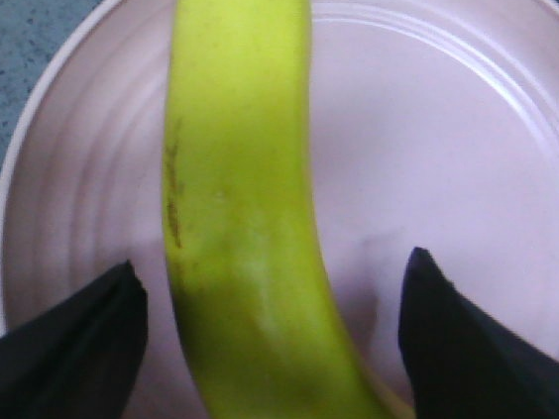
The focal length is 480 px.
**How far off is the pink plate at pixel [464, 157] from whoever took this picture in cm?**
16.0 centimetres

**How far off is point [38, 231] from whoever took this picture in cm?**
12.4 centimetres

**How far off is the banana at pixel [242, 227] from whoever took this picture in cm?**
10.8 centimetres

**How far off is point [170, 212] from whoever took this picture in cm?**
11.3 centimetres

**How far off is point [162, 65] from whoever took this picture in cm?**
14.0 centimetres

**How far off is point [154, 221] from whoever took this picture in cm?**
14.4 centimetres

**Nearer to camera: point [428, 81], or point [60, 321]?**
Point [60, 321]

